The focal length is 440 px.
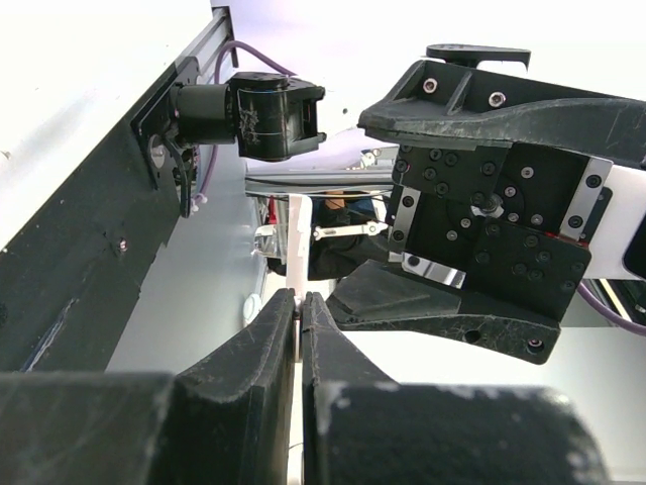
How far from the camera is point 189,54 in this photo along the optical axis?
20.64 inches

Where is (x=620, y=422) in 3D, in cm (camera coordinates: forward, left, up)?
(264.9, -181.1, -109.8)

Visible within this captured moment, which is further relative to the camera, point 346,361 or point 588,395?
point 588,395

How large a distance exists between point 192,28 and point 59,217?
1.170ft

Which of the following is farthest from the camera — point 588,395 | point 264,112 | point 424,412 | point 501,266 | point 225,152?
point 588,395

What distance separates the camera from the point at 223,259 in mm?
668

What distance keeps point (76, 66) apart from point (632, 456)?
3.298 m

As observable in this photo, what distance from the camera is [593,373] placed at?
281.0 centimetres

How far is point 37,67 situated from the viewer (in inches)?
10.21

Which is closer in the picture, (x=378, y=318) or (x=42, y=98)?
(x=378, y=318)

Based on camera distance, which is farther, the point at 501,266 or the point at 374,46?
the point at 374,46

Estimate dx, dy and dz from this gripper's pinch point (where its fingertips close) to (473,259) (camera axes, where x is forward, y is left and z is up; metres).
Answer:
(0.075, -0.085, 0.010)

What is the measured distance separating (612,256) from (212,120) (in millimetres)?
368

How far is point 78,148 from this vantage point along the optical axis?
0.300 metres

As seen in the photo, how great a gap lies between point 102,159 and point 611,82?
874 millimetres

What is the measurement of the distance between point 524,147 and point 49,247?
0.911 feet

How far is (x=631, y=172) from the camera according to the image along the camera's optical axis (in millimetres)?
204

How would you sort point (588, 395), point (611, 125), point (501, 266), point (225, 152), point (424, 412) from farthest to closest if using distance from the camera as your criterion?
point (588, 395) → point (225, 152) → point (501, 266) → point (611, 125) → point (424, 412)

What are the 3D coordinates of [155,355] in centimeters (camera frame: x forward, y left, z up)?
(42.3, 16.4, -11.1)

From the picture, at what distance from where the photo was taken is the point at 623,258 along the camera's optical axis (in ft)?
0.693

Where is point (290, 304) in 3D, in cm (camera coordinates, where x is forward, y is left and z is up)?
(12.5, 0.9, -1.8)

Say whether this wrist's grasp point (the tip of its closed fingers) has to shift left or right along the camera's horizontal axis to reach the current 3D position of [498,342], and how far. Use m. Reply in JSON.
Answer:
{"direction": "right", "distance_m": 0.093}

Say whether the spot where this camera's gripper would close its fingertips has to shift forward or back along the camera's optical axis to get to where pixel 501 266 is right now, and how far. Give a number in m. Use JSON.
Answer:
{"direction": "forward", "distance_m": 0.071}

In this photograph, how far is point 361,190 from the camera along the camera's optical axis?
0.848 m

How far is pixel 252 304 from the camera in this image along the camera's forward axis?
0.826 metres

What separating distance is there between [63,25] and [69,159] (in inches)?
3.42

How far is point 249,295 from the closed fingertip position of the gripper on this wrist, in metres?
0.709
